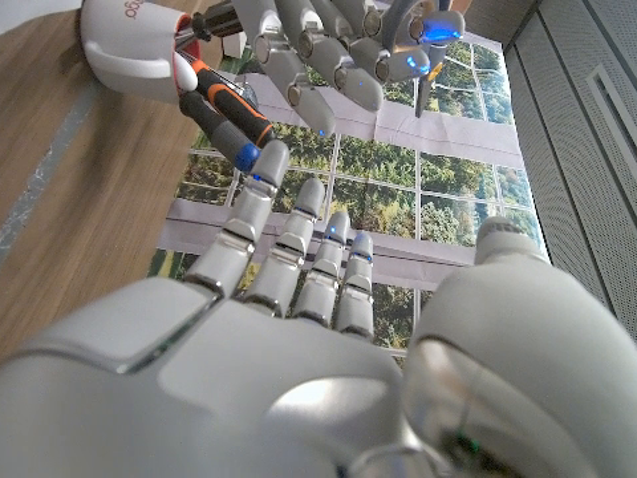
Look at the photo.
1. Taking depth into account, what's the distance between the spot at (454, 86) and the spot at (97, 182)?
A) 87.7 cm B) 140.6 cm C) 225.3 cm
A)
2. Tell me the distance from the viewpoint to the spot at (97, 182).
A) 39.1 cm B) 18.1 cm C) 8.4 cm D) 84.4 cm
A)
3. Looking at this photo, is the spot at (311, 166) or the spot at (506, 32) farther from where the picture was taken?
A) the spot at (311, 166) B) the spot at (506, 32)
B)
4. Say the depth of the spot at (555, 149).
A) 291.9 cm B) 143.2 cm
B)
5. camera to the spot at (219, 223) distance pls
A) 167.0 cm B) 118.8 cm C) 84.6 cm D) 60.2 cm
D)
